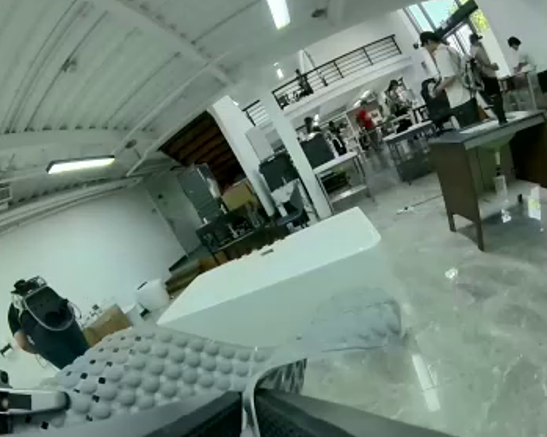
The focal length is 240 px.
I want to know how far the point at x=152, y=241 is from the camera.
4776mm

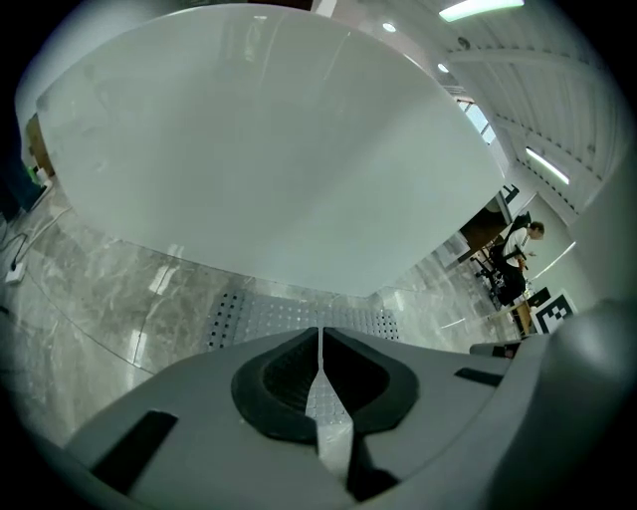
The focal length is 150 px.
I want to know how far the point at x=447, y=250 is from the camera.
1409mm

